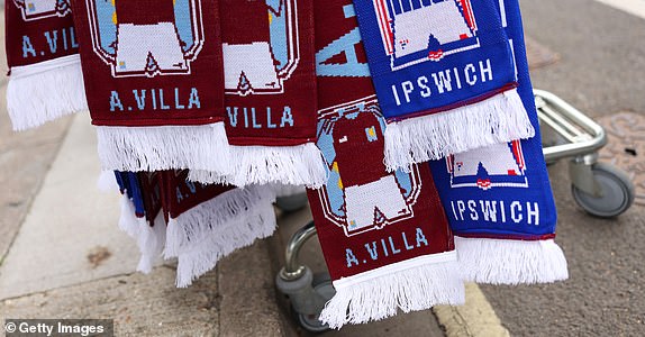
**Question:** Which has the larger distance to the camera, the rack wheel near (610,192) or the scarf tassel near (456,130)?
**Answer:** The rack wheel.

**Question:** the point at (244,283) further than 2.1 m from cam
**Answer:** No.

